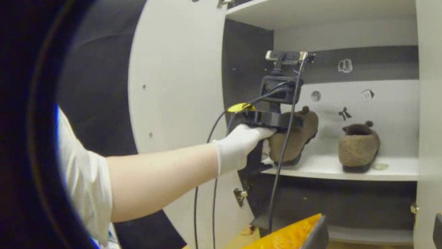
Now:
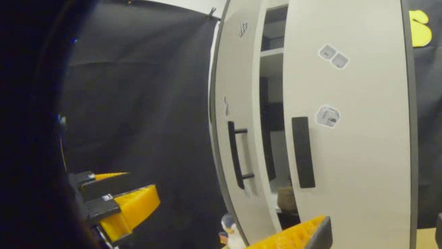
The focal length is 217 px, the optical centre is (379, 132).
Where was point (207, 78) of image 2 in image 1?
hidden
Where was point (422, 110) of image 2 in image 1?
hidden
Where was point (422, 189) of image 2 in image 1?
hidden
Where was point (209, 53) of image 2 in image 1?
hidden
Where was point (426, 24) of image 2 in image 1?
out of view
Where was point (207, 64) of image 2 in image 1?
hidden
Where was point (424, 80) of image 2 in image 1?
out of view
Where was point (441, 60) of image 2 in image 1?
out of view
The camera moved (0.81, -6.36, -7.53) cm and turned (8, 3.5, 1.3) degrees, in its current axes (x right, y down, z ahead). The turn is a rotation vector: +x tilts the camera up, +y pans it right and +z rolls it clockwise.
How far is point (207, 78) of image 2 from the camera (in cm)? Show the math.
Match in image 1: hidden, so can't triangulate
Depth by eye ≈ 92.4 cm
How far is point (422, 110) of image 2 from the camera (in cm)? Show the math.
Match in image 1: hidden, so can't triangulate
Depth by eye ≈ 103.2 cm
